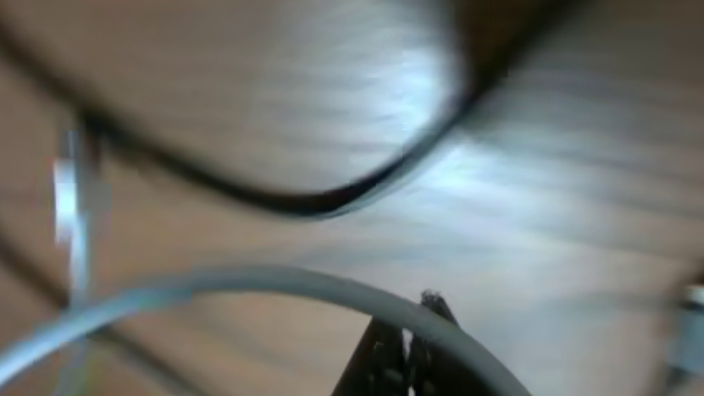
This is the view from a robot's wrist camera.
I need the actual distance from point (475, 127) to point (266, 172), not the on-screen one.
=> ~5.5 cm
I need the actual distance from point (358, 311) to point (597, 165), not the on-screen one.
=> ~8.2 cm
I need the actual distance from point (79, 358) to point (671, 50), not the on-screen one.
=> ~22.8 cm
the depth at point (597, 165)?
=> That's 11.1 cm.
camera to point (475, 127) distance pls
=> Roughly 11.4 cm.
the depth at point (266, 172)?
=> Approximately 13.8 cm.
